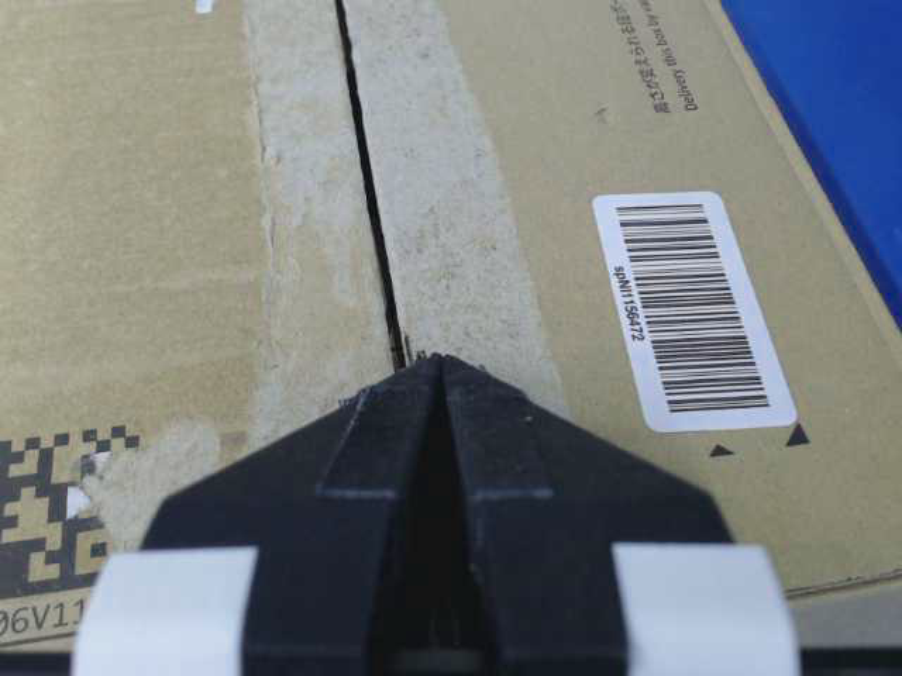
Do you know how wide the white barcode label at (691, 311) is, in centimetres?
2.6 cm.
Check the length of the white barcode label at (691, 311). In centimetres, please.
4.9 cm.
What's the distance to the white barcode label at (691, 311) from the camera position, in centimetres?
16.9 cm.
